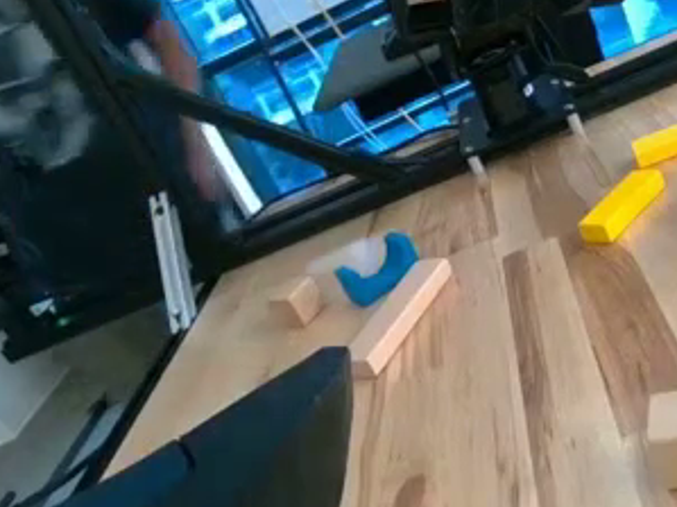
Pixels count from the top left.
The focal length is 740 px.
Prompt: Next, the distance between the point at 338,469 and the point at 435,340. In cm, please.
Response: 39.6 cm

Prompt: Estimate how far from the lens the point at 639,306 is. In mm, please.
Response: 406 mm from the camera.

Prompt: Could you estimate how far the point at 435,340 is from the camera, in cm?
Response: 48.9 cm, roughly.

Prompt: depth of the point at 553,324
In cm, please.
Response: 43.5 cm.

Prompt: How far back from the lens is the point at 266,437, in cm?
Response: The point at 266,437 sits about 7.9 cm away.

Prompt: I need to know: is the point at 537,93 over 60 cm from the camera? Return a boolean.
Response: True

